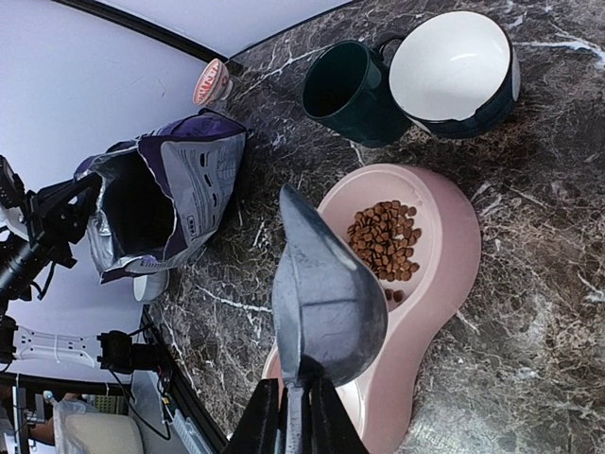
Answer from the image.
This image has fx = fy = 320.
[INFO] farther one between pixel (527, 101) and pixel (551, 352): pixel (527, 101)
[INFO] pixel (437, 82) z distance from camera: 25.5 cm
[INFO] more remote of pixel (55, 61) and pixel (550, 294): pixel (55, 61)
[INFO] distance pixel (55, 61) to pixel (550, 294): 97.4 cm
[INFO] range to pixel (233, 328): 46.6 cm
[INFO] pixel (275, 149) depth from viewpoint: 48.2 cm
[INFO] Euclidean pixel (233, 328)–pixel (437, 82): 41.6 cm
